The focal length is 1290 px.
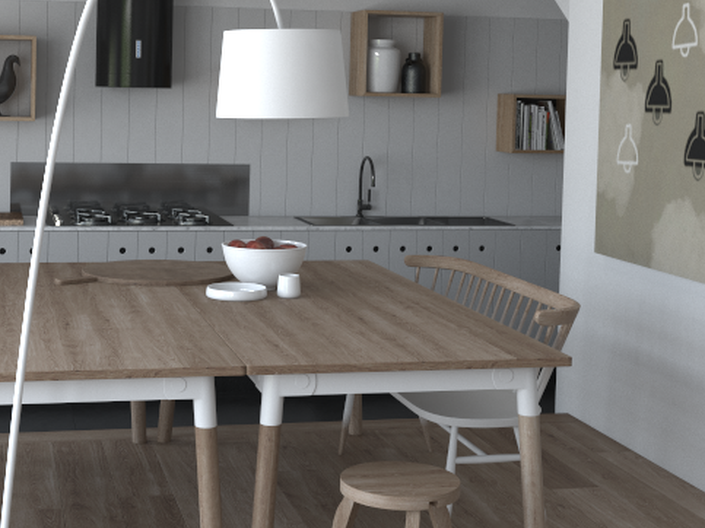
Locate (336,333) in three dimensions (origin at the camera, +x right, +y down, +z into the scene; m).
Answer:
(-0.05, 0.21, 3.94)

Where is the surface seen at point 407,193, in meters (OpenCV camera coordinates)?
(0.33, -0.42, 7.66)

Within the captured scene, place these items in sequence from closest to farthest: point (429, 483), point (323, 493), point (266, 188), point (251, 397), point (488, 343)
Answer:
point (429, 483) → point (488, 343) → point (323, 493) → point (251, 397) → point (266, 188)

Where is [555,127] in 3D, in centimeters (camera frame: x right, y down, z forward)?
(119, -80, 760)

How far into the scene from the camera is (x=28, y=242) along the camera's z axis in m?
6.54

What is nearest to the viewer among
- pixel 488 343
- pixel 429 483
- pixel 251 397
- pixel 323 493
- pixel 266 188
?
pixel 429 483

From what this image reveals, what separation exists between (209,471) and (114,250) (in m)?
3.32

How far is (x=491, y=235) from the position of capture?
23.7 ft

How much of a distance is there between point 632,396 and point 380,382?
2.24 m

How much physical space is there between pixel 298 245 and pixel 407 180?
9.52ft

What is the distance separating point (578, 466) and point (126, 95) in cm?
332

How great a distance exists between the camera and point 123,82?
22.0 feet

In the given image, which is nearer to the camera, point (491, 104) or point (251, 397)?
point (251, 397)

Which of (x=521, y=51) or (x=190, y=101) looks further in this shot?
(x=521, y=51)

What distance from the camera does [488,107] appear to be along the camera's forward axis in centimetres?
772

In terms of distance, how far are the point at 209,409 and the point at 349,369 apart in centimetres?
39

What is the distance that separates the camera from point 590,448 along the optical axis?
559 centimetres

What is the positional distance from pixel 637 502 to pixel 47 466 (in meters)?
2.23

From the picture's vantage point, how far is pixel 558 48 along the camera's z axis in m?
7.79

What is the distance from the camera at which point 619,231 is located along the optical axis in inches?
217

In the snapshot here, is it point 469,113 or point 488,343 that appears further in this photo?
point 469,113

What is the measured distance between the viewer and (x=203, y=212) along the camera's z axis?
7.34m

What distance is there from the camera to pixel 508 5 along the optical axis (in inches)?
302
